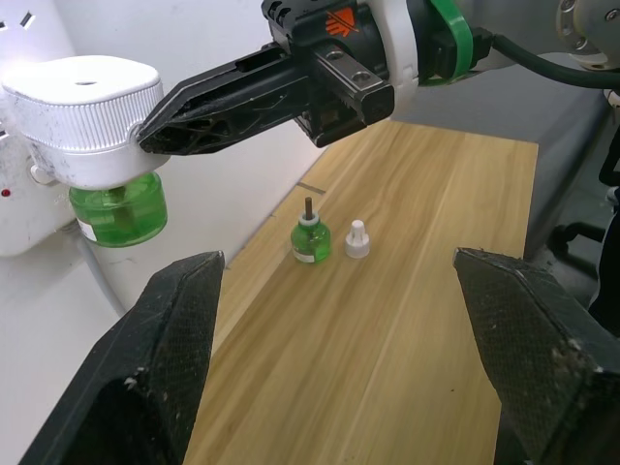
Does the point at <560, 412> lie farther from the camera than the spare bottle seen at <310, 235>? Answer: no
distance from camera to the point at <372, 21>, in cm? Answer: about 15.8 cm
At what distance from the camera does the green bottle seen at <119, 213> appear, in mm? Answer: about 182 mm
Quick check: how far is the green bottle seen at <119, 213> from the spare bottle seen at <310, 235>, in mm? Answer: about 238 mm
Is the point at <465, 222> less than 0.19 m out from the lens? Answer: no
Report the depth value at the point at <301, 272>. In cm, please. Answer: about 40.5 cm
